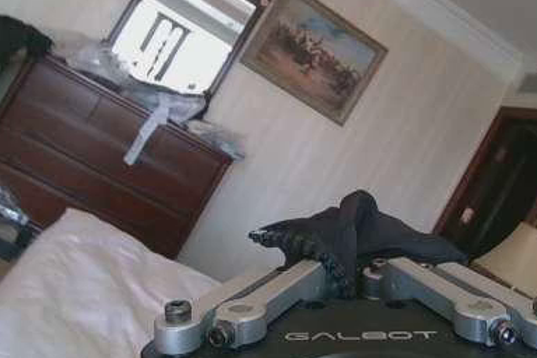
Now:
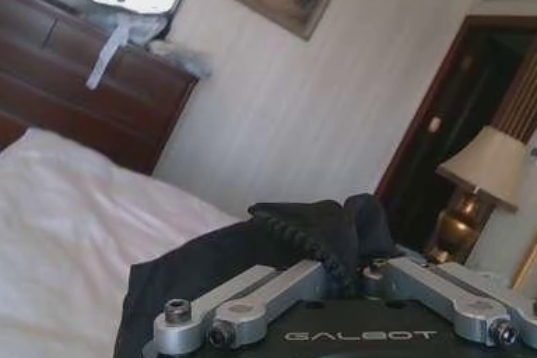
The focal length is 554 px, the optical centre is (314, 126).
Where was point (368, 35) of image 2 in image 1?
[402, 122]
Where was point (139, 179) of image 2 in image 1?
[171, 266]
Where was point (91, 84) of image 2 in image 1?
[129, 160]
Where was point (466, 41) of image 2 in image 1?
[500, 132]
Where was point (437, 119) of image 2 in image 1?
[469, 210]
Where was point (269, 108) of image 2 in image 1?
[300, 191]
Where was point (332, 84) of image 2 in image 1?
[364, 170]
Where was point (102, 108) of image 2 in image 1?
[138, 184]
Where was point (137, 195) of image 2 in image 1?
[170, 284]
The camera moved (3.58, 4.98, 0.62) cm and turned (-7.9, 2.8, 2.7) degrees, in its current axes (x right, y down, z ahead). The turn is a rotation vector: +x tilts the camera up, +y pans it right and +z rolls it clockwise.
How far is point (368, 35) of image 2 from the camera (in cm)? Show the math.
In image 1: (402, 122)
Lens distortion: small
With the camera's turn undone = (402, 122) rotated by (7.9, -2.8, -2.7) degrees = (373, 42)
Shift in y = 42 − 35 = 7 px, too small to triangulate
Depth ≈ 382.6 cm
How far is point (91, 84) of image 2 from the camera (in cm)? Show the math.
In image 1: (129, 160)
Lens distortion: small
With the camera's turn undone = (129, 160) rotated by (7.9, -2.8, -2.7) degrees = (98, 93)
Shift in y = 93 − 84 = 9 px, too small to triangulate
Depth ≈ 282.6 cm
